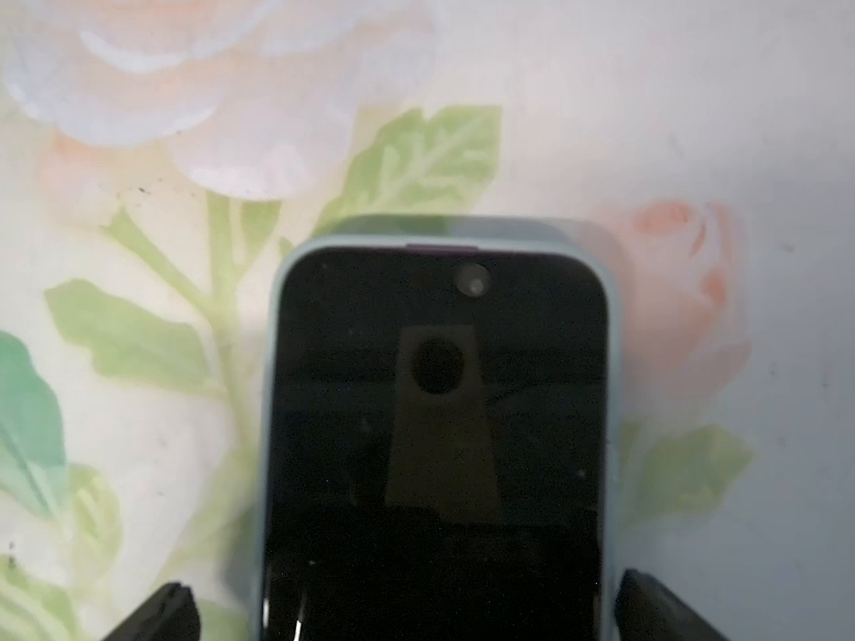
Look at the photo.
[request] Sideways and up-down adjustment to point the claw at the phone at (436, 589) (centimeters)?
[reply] Right: 0.8 centimetres / up: 0.2 centimetres.
